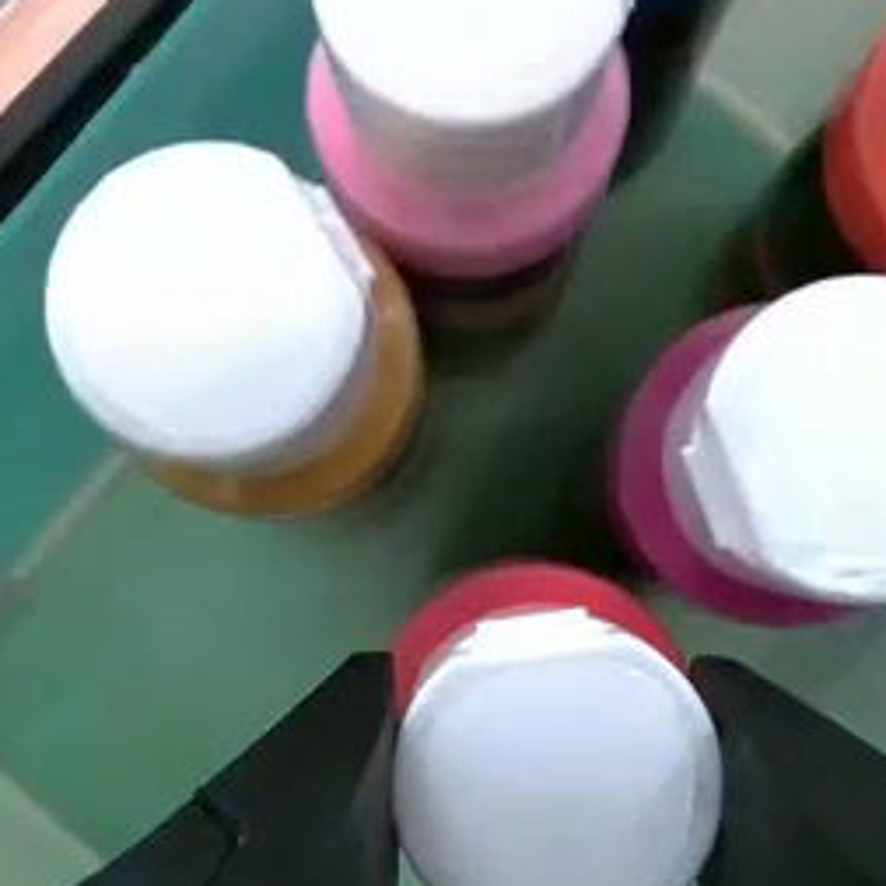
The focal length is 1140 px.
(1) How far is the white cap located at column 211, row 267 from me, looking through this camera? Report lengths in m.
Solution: 0.093 m
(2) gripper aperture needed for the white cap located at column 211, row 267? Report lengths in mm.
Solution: 27 mm
